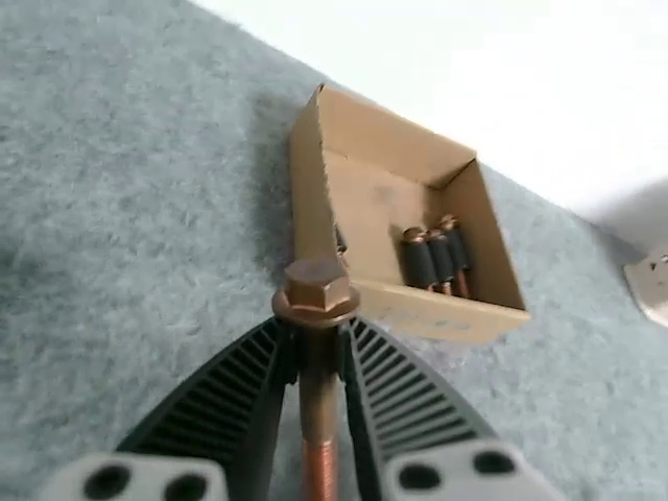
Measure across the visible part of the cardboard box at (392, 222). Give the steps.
True span ≈ 17.6 cm
Edges: (291, 174), (516, 281)
Span in pixels = √((516 - 291)² + (281 - 174)²) = 249 px
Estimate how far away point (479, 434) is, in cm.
7.9
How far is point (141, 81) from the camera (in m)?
0.305
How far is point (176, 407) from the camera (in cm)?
8.8
